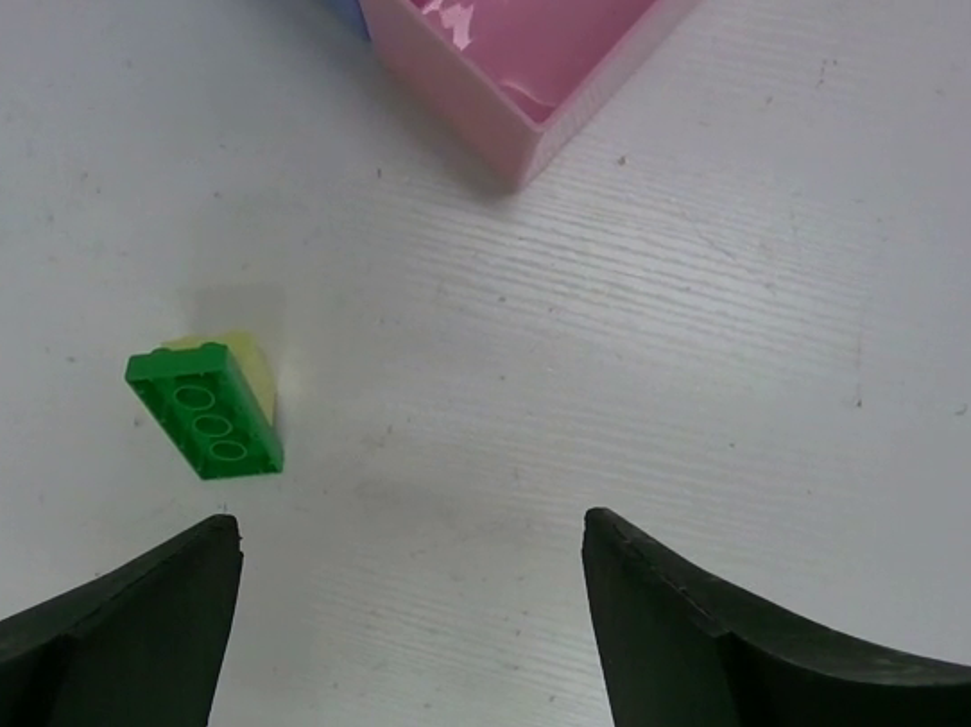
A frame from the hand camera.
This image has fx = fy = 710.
On which side, left or right, of the fingers is the pink bin at x=516, y=72?
Answer: Right
fingertips—the green brick at x=199, y=394 distance? A rough figure will do. Don't use digits.
Answer: Eleven centimetres
gripper pushed 10 centimetres where it points... still short of the pink bin at x=516, y=72? (Y/N)
Answer: Y
